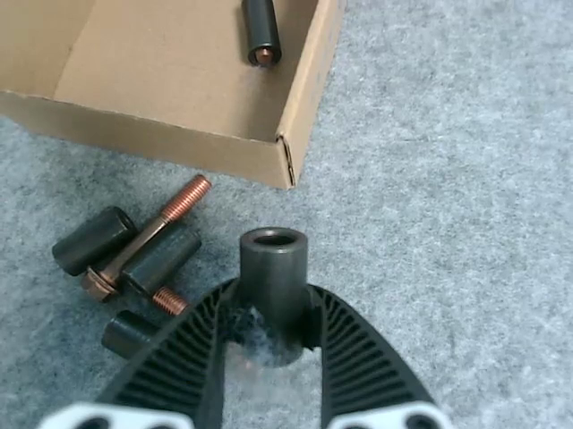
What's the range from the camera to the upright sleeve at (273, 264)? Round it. The upright sleeve at (273, 264) sits about 11 cm away.
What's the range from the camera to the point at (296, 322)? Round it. The point at (296, 322) sits about 12 cm away.
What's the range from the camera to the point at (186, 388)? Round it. The point at (186, 388) sits about 8 cm away.
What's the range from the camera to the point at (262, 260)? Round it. The point at (262, 260) sits about 11 cm away.
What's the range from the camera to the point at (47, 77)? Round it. The point at (47, 77) sits about 22 cm away.
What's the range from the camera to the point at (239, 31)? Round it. The point at (239, 31) sits about 23 cm away.
